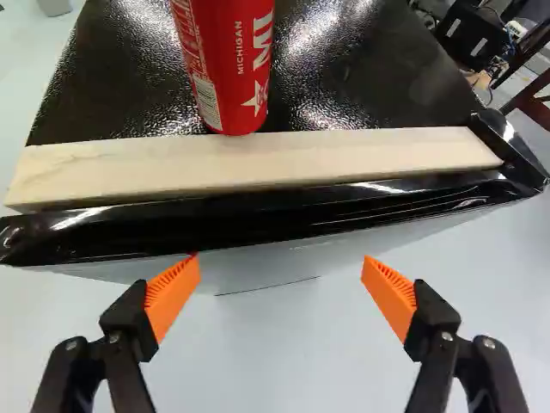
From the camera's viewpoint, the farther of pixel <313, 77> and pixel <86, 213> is pixel <313, 77>.
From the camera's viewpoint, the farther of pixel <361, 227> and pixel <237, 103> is pixel <361, 227>.
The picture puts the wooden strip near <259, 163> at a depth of 17 centimeters.
